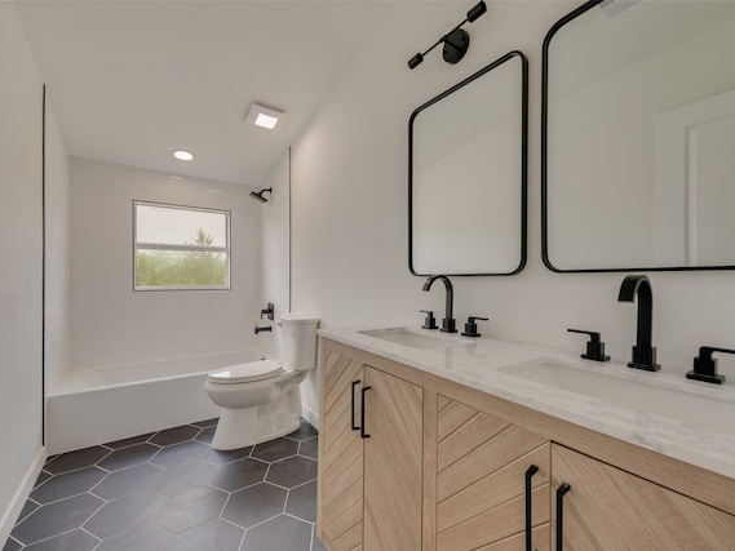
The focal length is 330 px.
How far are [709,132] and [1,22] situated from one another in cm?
256

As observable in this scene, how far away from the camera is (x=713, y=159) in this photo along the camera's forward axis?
2.55 feet

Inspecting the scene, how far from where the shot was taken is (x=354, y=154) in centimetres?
210

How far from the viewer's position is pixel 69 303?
2.91m

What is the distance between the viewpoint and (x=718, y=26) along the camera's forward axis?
78 centimetres

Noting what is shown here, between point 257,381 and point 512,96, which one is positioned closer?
point 512,96

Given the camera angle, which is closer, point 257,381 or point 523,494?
point 523,494

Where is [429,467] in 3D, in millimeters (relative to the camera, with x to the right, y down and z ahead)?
(167, 513, 870)

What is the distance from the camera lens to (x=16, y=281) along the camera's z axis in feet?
5.20

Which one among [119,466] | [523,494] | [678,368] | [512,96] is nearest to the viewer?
[523,494]

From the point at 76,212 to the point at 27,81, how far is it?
1587mm

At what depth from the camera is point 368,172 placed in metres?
1.97

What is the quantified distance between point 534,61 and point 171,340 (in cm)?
372

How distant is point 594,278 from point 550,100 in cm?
61

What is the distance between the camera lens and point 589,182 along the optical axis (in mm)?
1006

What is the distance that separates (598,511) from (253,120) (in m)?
2.82

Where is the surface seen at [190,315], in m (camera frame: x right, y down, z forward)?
(-1.87, 0.43, 3.51)

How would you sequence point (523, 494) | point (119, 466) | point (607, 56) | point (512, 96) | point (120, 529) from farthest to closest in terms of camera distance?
point (119, 466) > point (120, 529) > point (512, 96) > point (607, 56) > point (523, 494)

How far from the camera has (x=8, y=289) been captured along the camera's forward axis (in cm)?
149

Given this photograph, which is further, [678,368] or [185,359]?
[185,359]

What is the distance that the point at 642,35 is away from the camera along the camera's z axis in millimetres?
898

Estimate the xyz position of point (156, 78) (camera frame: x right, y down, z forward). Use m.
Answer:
(-1.32, -1.24, 2.09)

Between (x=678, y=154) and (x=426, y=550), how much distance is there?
1236 millimetres
